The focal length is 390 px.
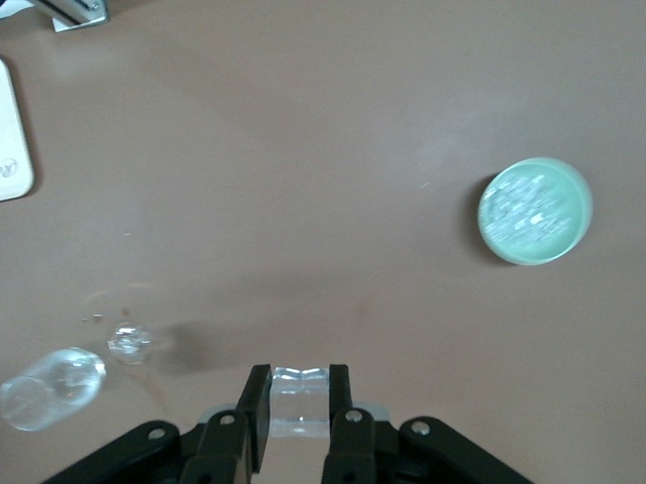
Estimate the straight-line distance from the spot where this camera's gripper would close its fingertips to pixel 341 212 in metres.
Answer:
0.428

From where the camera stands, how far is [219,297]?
605 millimetres

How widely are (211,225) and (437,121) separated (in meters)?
0.366

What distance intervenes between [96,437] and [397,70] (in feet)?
2.471

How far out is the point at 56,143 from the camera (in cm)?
60.4

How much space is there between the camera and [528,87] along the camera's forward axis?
53.9cm

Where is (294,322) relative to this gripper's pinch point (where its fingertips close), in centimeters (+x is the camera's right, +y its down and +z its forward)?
(-3.7, 6.1, 43.5)

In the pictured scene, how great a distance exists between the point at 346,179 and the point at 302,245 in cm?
11.7

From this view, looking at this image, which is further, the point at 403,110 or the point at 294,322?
the point at 294,322

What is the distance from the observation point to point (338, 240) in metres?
0.581

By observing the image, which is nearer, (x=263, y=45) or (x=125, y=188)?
(x=263, y=45)

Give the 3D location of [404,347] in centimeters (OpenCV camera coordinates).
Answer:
(11.9, 15.7, 58.8)

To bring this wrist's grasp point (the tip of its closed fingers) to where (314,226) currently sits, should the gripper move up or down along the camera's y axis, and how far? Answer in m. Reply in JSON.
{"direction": "up", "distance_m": 0.085}

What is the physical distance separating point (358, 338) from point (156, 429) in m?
0.502

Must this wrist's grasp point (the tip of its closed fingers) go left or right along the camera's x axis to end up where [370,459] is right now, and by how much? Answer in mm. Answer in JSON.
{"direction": "right", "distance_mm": 22}

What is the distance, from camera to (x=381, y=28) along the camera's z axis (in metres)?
0.548

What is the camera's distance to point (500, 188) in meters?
0.527

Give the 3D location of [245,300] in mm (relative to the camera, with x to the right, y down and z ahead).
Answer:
(-122, 88, 602)

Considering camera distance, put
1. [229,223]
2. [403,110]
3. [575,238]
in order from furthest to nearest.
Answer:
[229,223] → [403,110] → [575,238]

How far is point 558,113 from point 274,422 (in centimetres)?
57.7

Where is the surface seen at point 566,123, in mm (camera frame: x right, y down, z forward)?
(336, -167, 539)

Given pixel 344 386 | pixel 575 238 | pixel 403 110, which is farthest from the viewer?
pixel 403 110

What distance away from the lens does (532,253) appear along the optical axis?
20.77 inches

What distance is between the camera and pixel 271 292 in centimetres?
59.7

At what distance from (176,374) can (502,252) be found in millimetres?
524

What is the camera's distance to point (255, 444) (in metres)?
0.125

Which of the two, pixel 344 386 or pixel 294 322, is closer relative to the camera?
pixel 344 386
